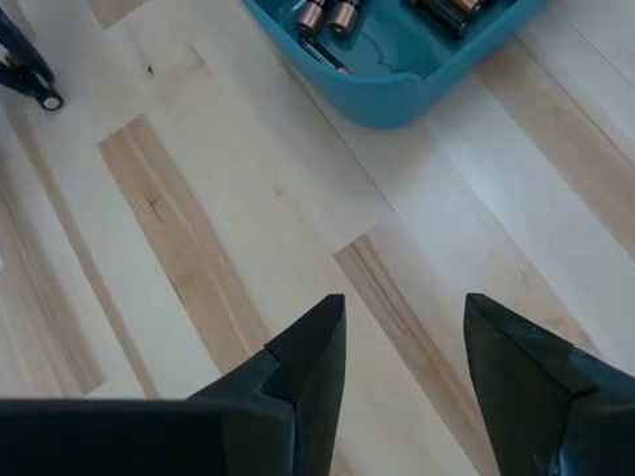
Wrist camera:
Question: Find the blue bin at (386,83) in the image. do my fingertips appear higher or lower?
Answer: The fingertips are lower in the image.

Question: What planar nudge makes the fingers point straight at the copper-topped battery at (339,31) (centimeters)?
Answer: Approximately 2.5 centimetres to the left and 8.6 centimetres up.

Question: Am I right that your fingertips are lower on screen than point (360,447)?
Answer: No.

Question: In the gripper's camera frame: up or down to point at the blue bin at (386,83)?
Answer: Camera frame says up.

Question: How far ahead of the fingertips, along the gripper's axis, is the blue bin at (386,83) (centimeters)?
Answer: Approx. 10.7 centimetres.

